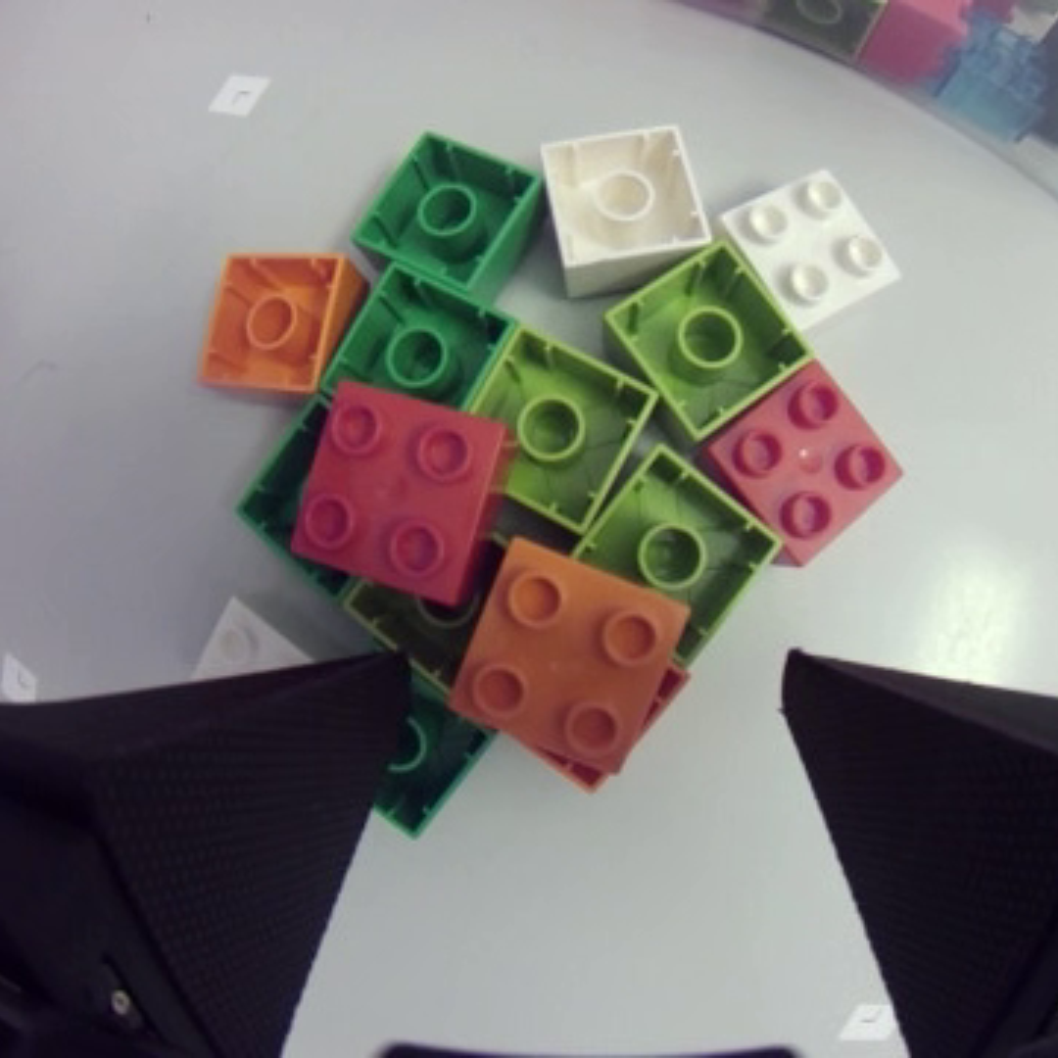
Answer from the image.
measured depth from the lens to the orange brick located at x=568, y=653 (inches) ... 4.1
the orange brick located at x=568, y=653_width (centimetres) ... 3.2
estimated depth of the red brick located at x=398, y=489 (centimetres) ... 10.7
